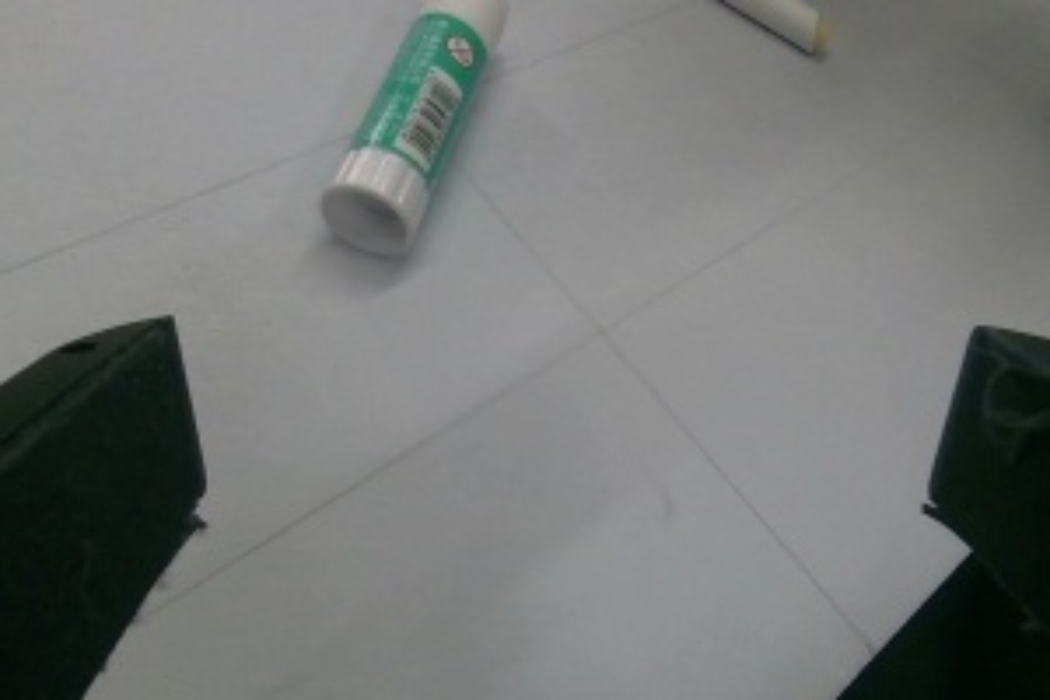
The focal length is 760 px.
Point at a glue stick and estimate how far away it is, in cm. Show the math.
Position in the image: (376, 197)
Edges: (379, 97), (457, 137)
Size in pixels = √((457 − 379)² + (137 − 97)²) = 88 px
True size ≈ 2.3 cm
Depth = focal length × true size / size in pixels = 760 × 2.3 / 88 = 19.9 cm
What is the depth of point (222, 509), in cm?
17.0
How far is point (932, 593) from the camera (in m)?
0.198
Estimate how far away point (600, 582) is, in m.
0.181
